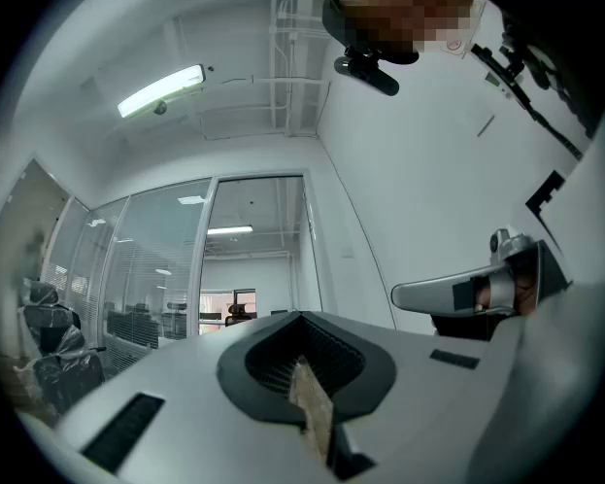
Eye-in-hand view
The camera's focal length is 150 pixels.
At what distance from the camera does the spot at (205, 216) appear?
Roughly 119.2 centimetres from the viewpoint.

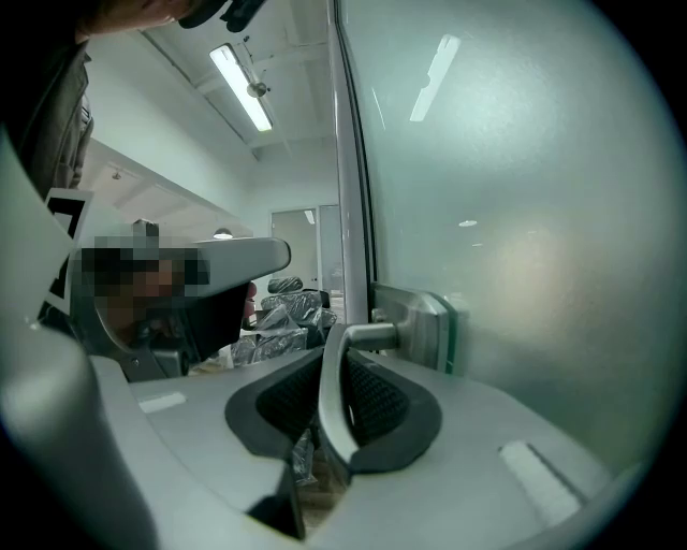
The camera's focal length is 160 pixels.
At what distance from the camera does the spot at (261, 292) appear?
Roughly 287.3 centimetres from the viewpoint.

